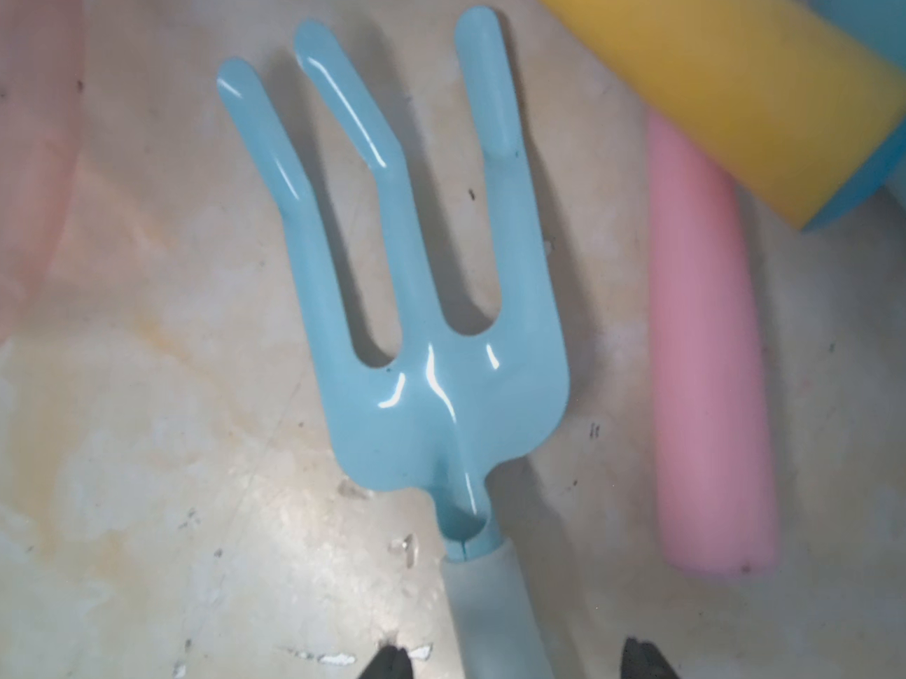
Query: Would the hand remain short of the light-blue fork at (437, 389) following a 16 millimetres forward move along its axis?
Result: Yes.
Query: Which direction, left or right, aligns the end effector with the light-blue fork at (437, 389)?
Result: Left.
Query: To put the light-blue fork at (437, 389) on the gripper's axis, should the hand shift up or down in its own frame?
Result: Up.
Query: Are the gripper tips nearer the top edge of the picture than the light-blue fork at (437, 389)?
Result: No.
